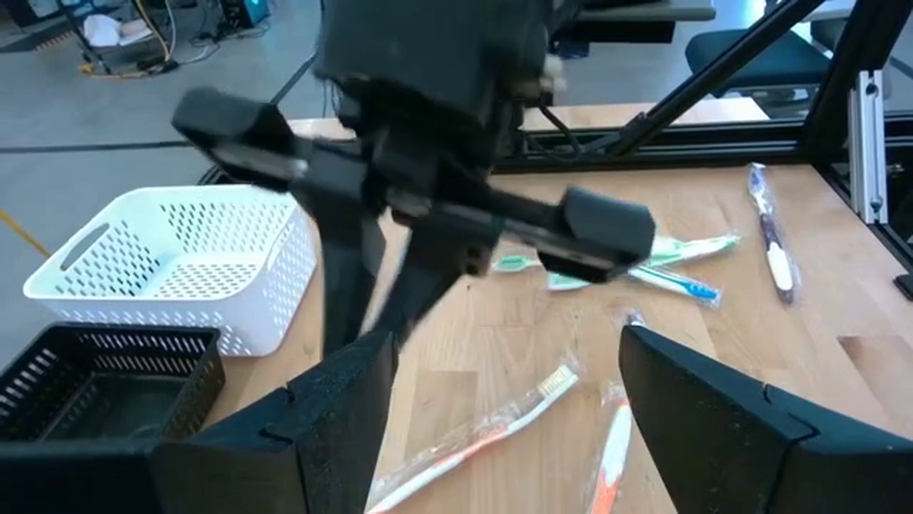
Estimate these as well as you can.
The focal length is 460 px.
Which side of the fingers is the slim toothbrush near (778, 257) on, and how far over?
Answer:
275 mm right, more or less.
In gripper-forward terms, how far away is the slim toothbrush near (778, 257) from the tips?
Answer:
293 mm ahead.
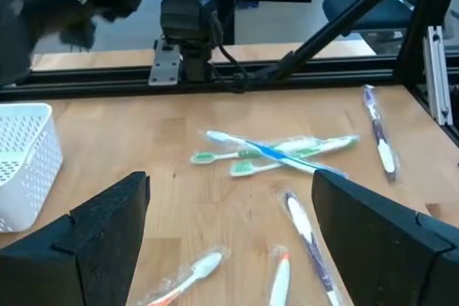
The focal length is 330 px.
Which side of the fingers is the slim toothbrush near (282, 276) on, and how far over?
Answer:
71 mm right, more or less.
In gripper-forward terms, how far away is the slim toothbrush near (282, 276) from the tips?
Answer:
154 mm ahead.
